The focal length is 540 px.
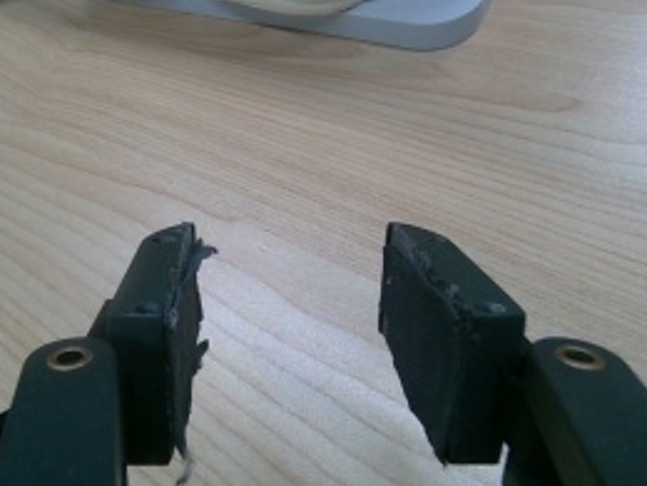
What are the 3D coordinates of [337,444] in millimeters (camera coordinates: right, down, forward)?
(3, 55, 149)

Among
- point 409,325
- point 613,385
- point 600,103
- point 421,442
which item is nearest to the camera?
point 613,385

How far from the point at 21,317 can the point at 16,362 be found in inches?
0.66

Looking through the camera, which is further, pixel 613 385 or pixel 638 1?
pixel 638 1

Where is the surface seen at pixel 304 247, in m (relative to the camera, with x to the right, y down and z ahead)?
(-0.007, 0.002, 0.182)

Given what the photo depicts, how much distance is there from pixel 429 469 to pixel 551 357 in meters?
0.084

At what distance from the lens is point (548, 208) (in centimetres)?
18.1

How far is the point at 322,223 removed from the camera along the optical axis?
18.7 cm

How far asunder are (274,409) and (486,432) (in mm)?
86

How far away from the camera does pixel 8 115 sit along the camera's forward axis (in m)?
0.236

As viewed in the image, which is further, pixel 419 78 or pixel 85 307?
pixel 419 78

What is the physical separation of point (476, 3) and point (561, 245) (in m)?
0.104

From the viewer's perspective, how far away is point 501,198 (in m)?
0.185

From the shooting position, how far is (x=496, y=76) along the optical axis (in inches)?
8.42

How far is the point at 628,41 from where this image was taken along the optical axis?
0.216m

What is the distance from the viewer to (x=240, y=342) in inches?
6.56

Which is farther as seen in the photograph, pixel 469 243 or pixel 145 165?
pixel 145 165

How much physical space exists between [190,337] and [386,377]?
85 millimetres

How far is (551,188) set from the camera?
185mm

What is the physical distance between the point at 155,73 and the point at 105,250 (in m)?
0.094

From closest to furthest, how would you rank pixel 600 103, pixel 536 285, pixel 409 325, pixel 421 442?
pixel 409 325 < pixel 421 442 < pixel 536 285 < pixel 600 103

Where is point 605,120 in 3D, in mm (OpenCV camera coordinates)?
(94, -41, 197)

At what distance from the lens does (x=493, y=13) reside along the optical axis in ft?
0.762
